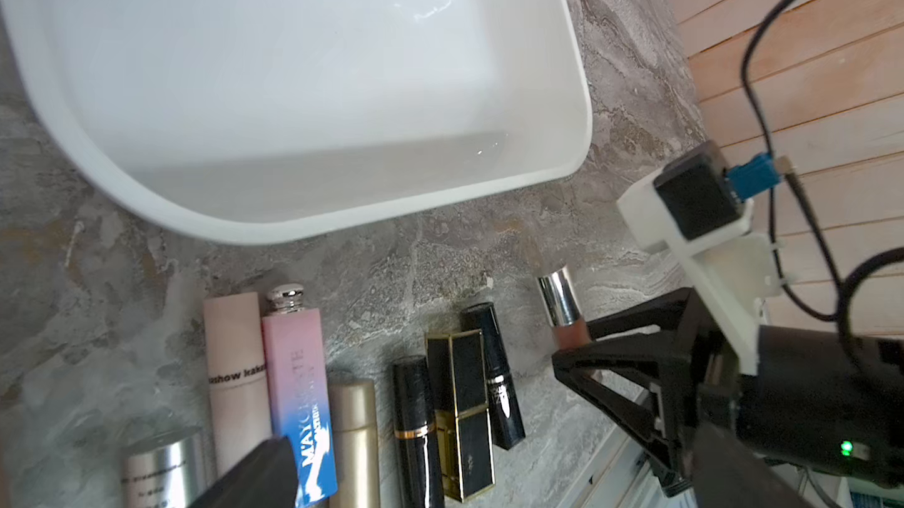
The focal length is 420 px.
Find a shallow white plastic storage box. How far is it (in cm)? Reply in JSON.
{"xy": [576, 81], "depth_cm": 25.6}
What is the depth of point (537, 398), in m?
0.272
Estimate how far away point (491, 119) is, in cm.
28.9
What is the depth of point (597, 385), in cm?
24.6
